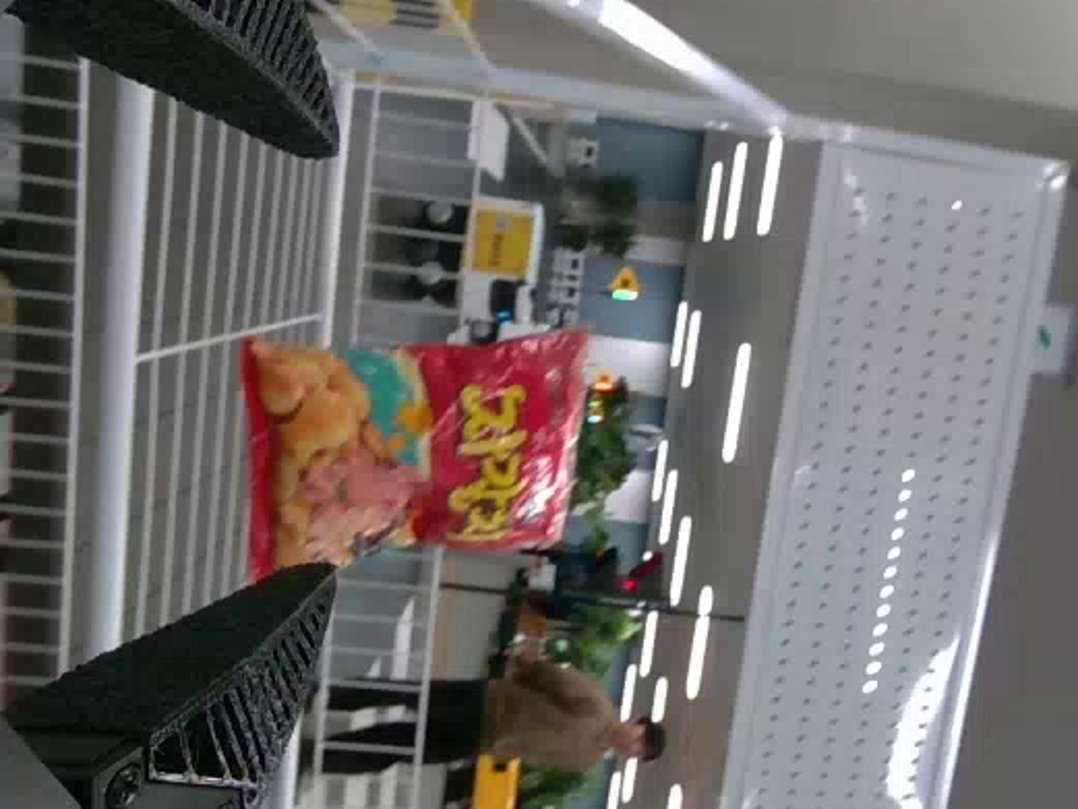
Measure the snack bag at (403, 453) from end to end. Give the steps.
Physical size ~ 20.7 cm
Endpoints: (251, 458), (574, 449)
Size in the image = sqrt((574 - 251)**2 + (458 - 449)**2) = 323 px
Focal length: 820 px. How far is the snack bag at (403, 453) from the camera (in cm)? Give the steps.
Depth = focal length * physical size / size in the image = 820 * 20.7 / 323 = 52.6 cm
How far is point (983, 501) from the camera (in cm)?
64.3
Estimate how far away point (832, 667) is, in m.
0.65
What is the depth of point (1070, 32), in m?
1.59
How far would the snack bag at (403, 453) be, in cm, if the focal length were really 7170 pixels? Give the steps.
Depth = focal length * physical size / size in the image = 7170 * 20.7 / 323 = 459.5 cm
